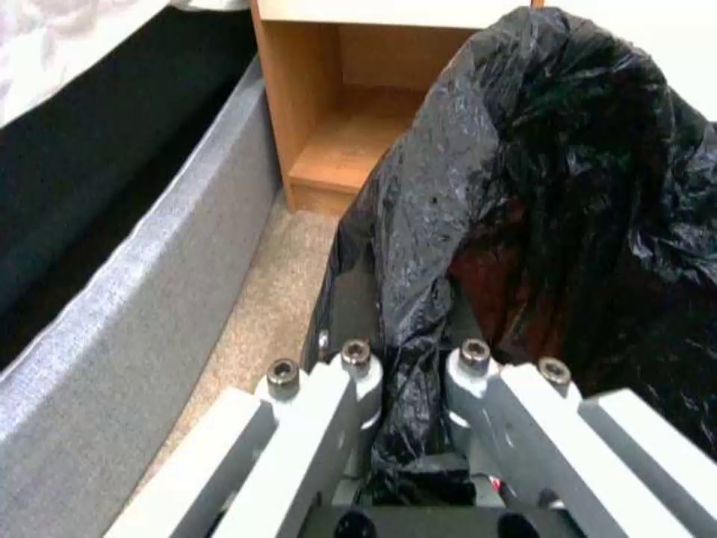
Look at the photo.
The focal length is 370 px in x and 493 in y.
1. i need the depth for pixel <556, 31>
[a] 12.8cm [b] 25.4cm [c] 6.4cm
a
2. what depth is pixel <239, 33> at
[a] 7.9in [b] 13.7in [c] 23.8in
c
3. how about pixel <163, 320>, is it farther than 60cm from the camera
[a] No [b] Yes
a
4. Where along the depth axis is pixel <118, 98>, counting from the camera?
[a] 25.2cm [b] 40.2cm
b
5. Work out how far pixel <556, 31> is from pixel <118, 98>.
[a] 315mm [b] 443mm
b
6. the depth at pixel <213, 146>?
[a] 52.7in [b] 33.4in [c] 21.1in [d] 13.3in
c
